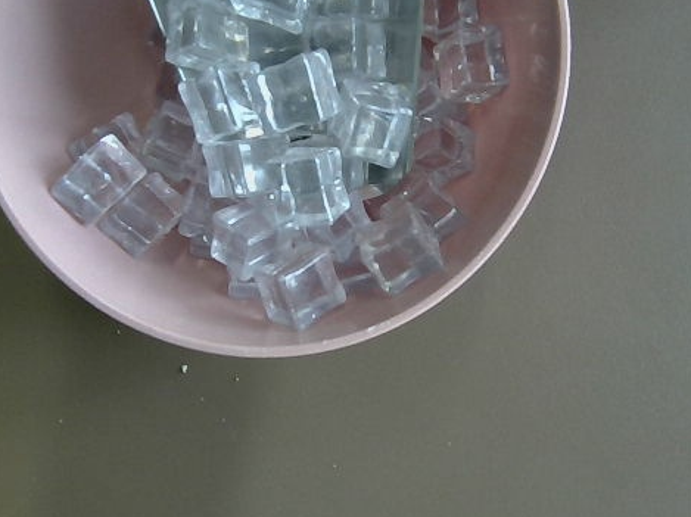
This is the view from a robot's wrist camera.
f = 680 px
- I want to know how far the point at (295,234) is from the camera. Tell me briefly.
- The camera is separated from the point at (295,234) by 24.0 cm.
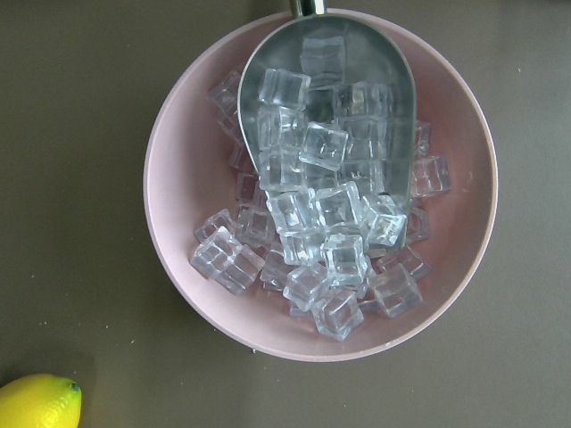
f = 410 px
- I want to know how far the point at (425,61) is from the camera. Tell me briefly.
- The camera is separated from the point at (425,61) by 23.8 cm.
